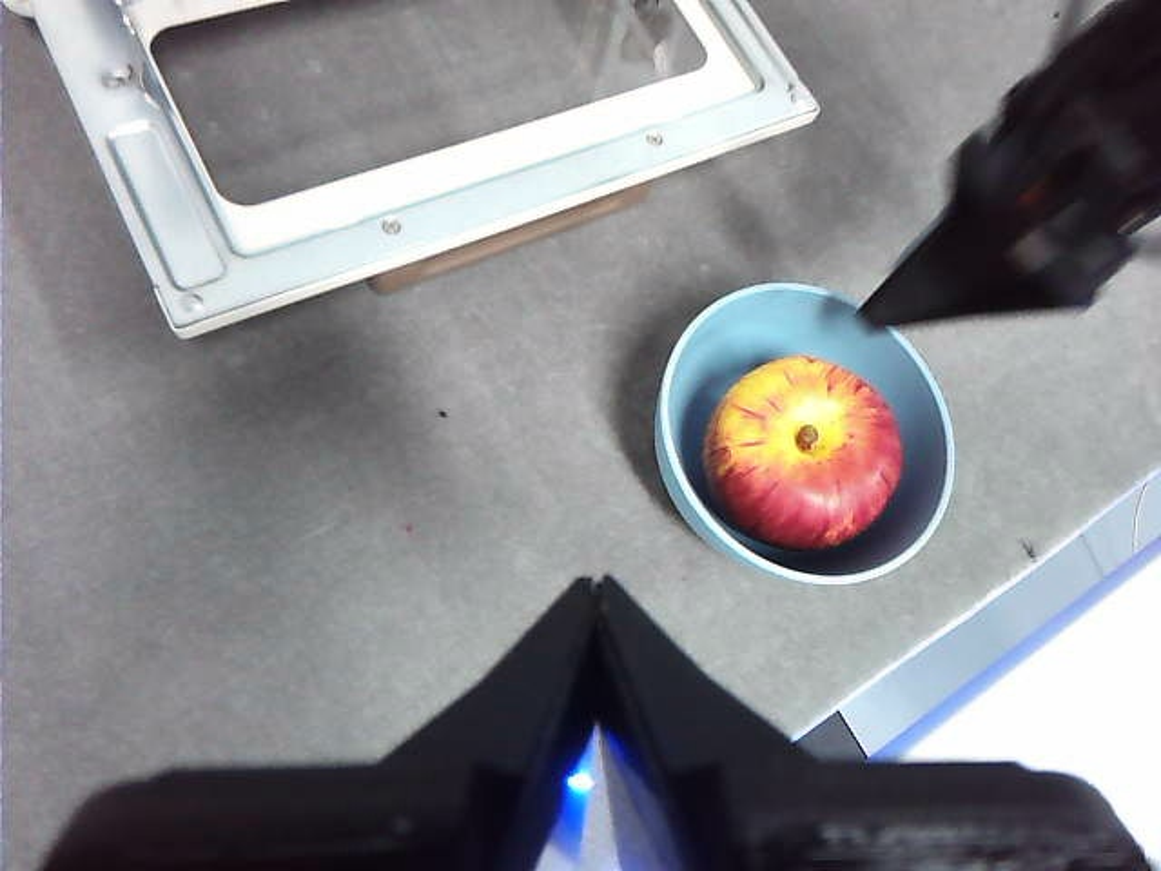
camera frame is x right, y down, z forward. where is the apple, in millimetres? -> (80, 3, 312)
